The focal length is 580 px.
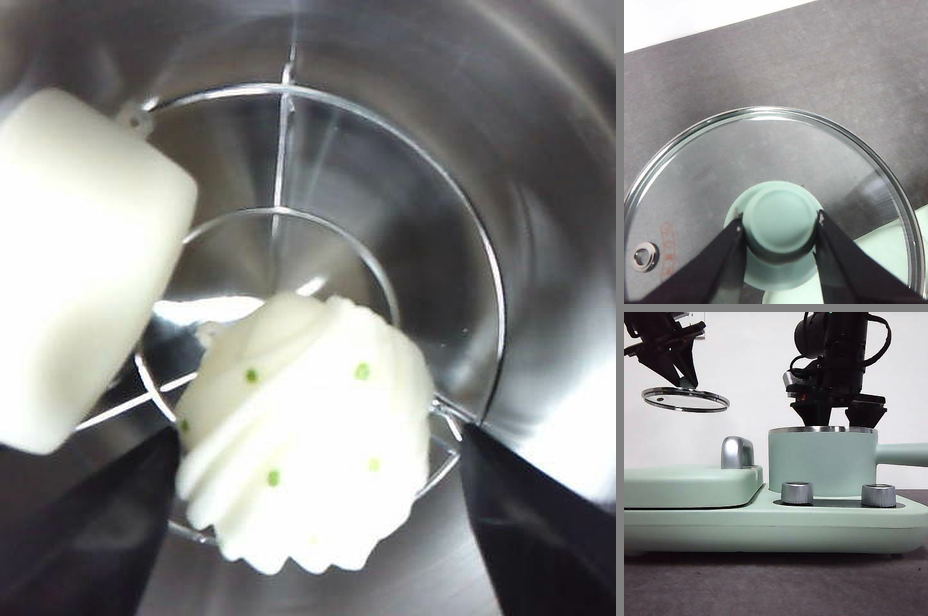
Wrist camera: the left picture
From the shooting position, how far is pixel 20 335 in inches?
3.57

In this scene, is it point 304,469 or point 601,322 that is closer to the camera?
point 304,469

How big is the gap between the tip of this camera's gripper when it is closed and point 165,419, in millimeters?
68

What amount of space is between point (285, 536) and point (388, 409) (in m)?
0.029

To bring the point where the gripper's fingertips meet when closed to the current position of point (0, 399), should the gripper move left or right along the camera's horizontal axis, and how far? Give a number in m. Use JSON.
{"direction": "left", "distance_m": 0.053}

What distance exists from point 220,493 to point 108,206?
5.3 cm

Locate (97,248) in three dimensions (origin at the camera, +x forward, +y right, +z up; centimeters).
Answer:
(9.3, -3.3, 0.9)

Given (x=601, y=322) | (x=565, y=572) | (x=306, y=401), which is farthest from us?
(x=601, y=322)

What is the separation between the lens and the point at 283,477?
102mm

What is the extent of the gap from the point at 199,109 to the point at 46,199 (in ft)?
0.227

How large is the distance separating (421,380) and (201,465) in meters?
0.044

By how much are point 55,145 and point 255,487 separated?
0.066 meters

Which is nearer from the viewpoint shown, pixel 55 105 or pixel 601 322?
pixel 55 105

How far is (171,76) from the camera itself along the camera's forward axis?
136 millimetres

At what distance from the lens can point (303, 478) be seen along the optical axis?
0.334 feet

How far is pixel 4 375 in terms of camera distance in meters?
0.093

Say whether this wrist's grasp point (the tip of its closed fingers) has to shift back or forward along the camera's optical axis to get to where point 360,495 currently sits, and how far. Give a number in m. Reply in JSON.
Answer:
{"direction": "back", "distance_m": 0.019}

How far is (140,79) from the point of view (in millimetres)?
132

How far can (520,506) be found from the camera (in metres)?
0.091

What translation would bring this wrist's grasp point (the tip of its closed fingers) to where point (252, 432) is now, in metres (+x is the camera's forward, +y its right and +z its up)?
(-0.021, -0.013, 0.007)

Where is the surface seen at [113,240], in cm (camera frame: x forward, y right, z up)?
(9.4, -3.1, 1.1)

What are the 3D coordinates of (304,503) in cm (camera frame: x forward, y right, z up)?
(10.3, -0.1, -3.5)

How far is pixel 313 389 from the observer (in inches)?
3.96

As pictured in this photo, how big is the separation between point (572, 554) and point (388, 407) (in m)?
0.037

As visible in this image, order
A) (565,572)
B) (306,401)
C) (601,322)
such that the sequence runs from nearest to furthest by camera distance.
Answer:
(565,572), (306,401), (601,322)

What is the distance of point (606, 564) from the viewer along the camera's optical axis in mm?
72
